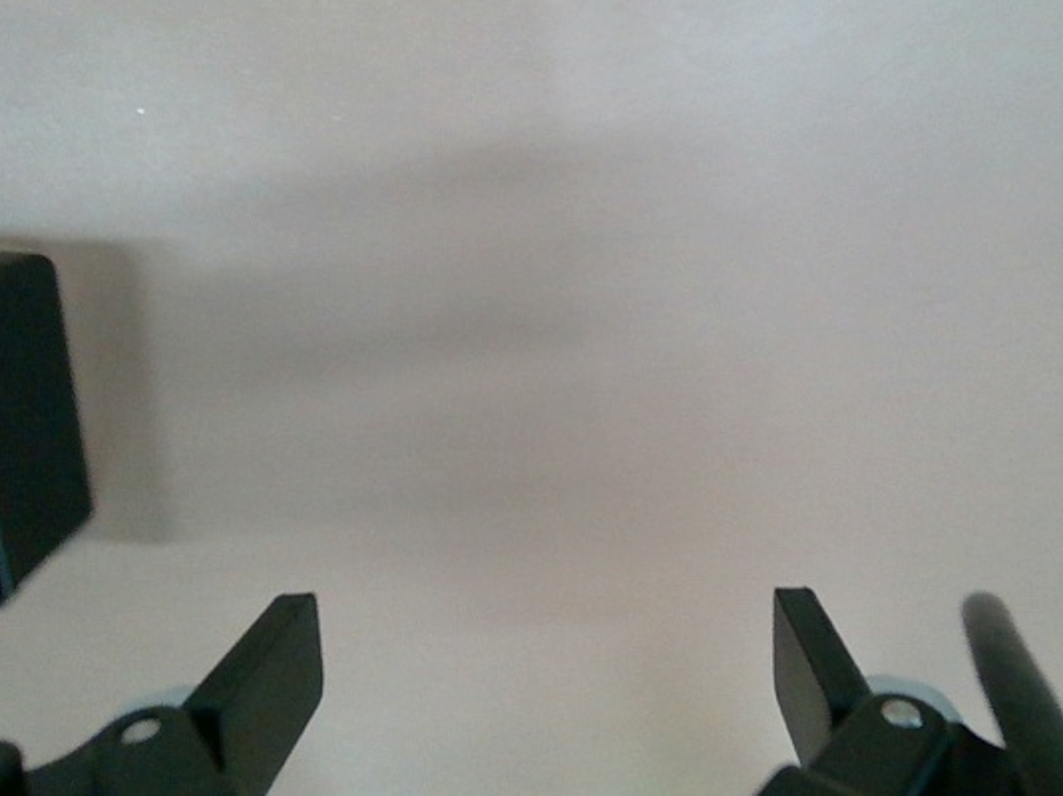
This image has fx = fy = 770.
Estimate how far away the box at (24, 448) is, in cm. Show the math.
True span ≈ 23.2 cm
Edges: (24, 253), (24, 580)
Span in pixels = 580 - 253 = 327 px
Distance from the camera = focal length · true span / span in pixels = 770 · 23.2 / 327 = 54.6 cm
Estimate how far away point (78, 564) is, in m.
0.653
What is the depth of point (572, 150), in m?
0.530
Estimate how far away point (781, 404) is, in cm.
57.3
